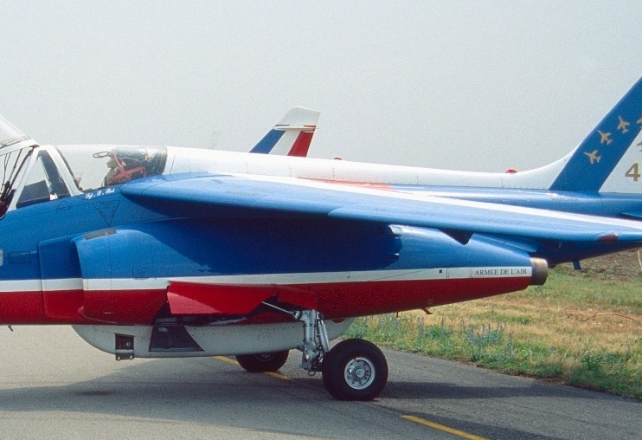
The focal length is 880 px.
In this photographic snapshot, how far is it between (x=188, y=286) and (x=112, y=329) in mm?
1062

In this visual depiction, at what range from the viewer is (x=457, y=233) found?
28.9ft

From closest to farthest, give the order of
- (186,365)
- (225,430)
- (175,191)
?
(225,430), (175,191), (186,365)

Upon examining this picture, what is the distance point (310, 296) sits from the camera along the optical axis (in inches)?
411

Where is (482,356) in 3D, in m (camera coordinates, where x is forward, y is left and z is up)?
(13.45, -2.42, -2.07)

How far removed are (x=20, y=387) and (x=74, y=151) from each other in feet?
9.56

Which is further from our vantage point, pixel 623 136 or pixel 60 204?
pixel 623 136

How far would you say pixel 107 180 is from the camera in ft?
33.6

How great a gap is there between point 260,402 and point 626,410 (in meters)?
3.93

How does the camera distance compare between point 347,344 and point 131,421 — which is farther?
point 347,344

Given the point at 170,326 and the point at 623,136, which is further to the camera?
the point at 623,136

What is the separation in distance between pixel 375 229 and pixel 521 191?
3.33 meters

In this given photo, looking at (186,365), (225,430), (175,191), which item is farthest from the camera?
(186,365)

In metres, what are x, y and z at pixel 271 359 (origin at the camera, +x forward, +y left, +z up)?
(12.26, 0.70, -1.97)

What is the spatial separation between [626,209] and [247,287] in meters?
6.11

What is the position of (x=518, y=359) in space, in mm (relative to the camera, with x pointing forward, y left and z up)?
(13123, -2881, -2048)

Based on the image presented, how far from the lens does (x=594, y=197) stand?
43.2 ft

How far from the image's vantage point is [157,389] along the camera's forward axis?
10.4m

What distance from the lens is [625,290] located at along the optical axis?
101 feet

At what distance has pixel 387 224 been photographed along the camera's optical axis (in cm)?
1040

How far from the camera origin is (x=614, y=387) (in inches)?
435

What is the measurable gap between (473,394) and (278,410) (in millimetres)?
2647

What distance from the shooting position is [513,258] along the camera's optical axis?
11378 millimetres
